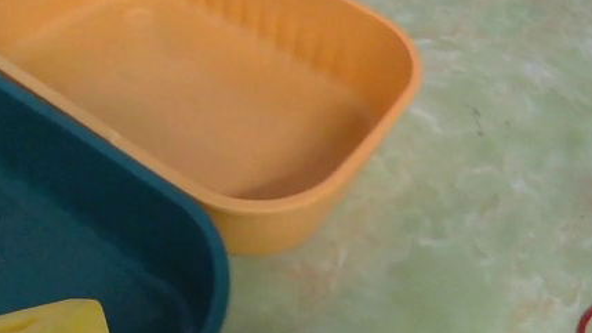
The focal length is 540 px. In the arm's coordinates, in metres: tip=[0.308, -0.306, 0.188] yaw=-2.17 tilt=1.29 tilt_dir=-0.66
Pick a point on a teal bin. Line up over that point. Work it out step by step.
Teal bin: pixel (53, 252)
Going straight down, the gripper lands: below the picture
Gap right in the picture ≈ -0.123 m
Gap up in the picture ≈ 0.088 m
Picture right, in the arm's axes = (cos(yaw), sin(yaw)) = (cos(-2.17), sin(-2.17)) = (-0.564, -0.826)
Picture up, in the arm's axes = (-sin(yaw), cos(yaw)) = (0.826, -0.564)
Move = gap right * picture right + gap up * picture up = -0.123 * (-0.564, -0.826) + 0.088 * (0.826, -0.564) = (0.142, 0.052) m
New position = tip + move = (0.308, -0.306) + (0.142, 0.052) = (0.450, -0.254) m
Distance to move = sqrt(0.142^2 + 0.052^2) = 0.151 m
Lined up already (within 0.02 m)? 0.151 >= 0.02, so no
